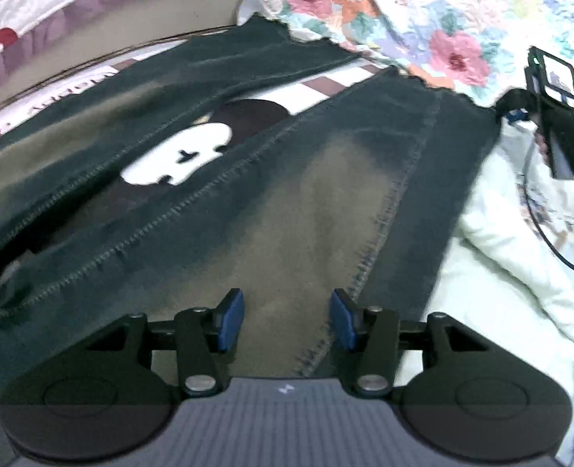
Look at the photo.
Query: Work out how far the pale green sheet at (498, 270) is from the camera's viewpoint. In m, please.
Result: About 0.213 m
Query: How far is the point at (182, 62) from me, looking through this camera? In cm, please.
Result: About 35.7 cm
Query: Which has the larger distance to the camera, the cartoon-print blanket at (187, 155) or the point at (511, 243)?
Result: The cartoon-print blanket at (187, 155)
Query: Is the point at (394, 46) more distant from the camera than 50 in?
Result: No
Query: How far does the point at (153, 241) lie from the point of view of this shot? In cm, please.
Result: About 17.4 cm
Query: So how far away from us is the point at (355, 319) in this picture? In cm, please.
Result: About 10.2 cm
